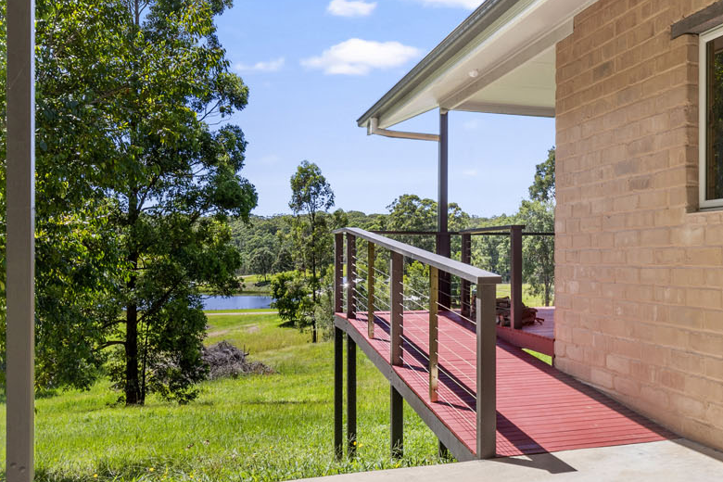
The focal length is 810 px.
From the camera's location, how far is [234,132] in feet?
50.1

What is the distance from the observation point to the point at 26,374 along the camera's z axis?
3.86 meters

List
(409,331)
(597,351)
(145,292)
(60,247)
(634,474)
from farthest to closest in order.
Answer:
1. (145,292)
2. (60,247)
3. (409,331)
4. (597,351)
5. (634,474)

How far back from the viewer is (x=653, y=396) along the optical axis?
4776 mm

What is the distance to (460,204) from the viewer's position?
1280 inches

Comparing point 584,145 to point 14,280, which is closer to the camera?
point 14,280

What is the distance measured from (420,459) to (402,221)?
25255 millimetres

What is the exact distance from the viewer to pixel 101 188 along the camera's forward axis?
1243cm

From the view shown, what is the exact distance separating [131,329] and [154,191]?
2334mm

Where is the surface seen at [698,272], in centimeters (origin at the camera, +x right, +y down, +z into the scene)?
(189, 18, 429)

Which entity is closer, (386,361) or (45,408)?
(386,361)

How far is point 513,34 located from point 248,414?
8.45m

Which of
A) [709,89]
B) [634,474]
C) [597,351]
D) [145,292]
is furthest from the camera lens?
[145,292]

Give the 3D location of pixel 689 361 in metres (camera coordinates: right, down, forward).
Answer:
(1.88, 0.70, 4.38)

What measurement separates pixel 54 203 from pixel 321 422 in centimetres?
475

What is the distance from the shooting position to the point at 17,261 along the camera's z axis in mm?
3884

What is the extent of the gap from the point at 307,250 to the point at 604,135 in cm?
2123

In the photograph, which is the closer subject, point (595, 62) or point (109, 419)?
point (595, 62)

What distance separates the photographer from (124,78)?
13.6 metres

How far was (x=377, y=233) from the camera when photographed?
677 centimetres

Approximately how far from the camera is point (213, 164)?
579 inches

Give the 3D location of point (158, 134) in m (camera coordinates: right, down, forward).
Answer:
(-3.04, -1.64, 14.07)

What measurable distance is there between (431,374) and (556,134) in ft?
7.49
